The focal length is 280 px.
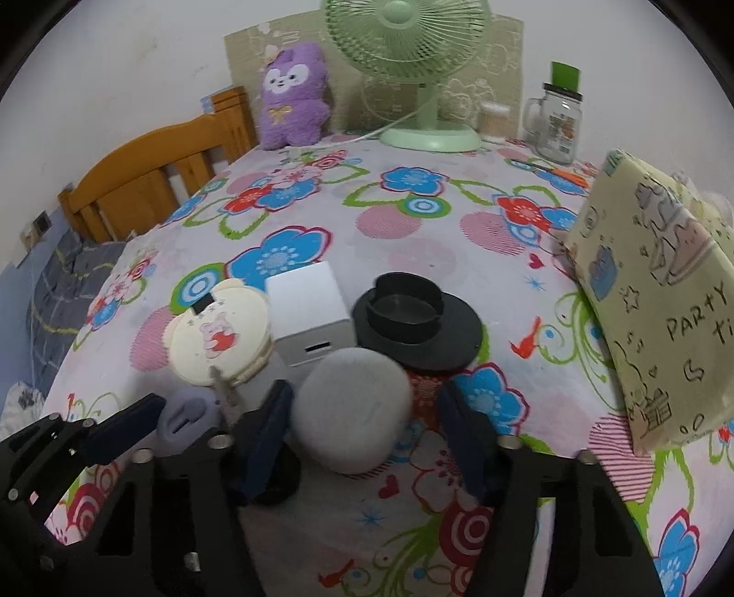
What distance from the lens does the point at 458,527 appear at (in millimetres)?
83

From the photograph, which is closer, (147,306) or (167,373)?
(167,373)

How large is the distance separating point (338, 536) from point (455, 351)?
10.0cm

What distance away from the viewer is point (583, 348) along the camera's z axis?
0.419 feet

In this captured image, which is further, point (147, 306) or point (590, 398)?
point (147, 306)

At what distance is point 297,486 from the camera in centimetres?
9.9

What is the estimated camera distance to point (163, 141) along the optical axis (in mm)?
457

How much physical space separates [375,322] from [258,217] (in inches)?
7.22

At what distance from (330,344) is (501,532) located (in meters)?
0.111

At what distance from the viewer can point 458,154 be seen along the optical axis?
0.342m

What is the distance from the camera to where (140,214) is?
61.9 cm

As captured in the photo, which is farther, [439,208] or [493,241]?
[439,208]

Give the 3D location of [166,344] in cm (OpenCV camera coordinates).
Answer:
(-12.4, 1.9, 14.5)

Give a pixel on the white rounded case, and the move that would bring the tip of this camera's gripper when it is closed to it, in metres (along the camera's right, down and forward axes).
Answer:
(351,413), offset (-0.006, 0.000, -0.028)

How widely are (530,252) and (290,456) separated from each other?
0.207 meters

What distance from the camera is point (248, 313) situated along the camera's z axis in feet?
0.508

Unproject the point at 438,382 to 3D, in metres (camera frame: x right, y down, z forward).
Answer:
(0.035, 0.032, 0.127)

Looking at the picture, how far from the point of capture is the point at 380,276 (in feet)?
0.494
